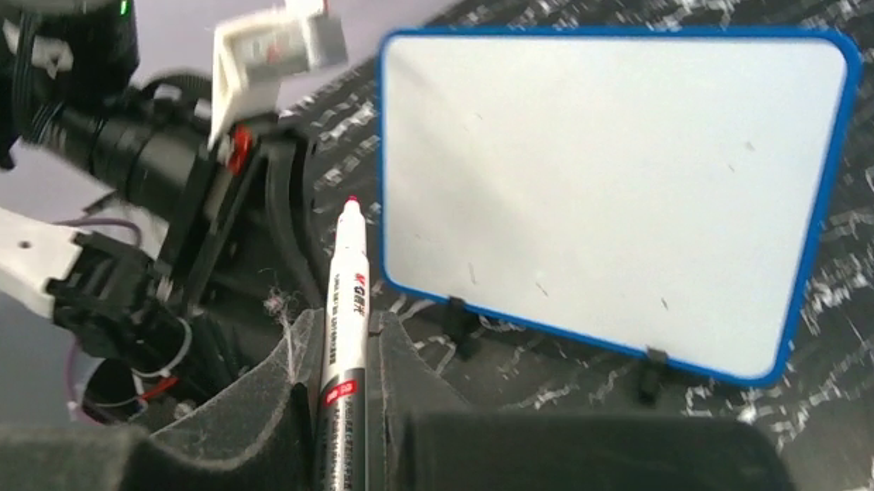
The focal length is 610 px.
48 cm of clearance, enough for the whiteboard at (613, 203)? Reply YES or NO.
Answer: YES
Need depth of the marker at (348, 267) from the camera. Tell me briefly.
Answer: 15 cm, roughly.
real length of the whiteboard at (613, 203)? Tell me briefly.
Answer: Approximately 30 cm.
